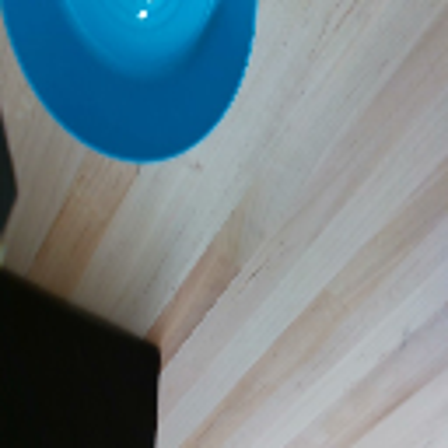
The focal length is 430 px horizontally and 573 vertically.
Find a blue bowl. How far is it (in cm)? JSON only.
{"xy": [138, 82], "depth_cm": 25.0}
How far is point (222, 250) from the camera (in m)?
0.332
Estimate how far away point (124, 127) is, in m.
0.235
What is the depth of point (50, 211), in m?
0.305
